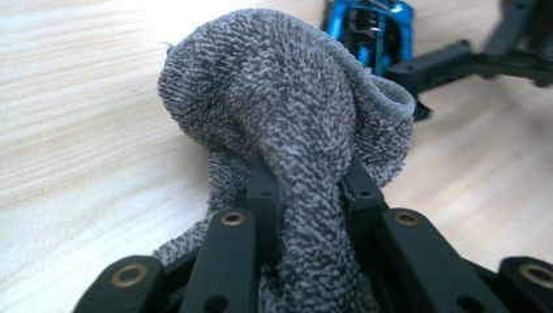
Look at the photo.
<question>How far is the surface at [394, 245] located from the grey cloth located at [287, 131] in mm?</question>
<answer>approx. 39 millimetres</answer>
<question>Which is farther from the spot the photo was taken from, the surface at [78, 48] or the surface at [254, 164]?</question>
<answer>the surface at [78, 48]</answer>
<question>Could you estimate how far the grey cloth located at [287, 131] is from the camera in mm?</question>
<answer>approx. 79 millimetres</answer>
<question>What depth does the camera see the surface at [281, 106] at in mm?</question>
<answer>approx. 81 millimetres</answer>
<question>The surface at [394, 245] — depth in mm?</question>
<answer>approx. 61 millimetres</answer>
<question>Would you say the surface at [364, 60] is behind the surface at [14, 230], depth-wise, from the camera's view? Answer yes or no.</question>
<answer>yes</answer>
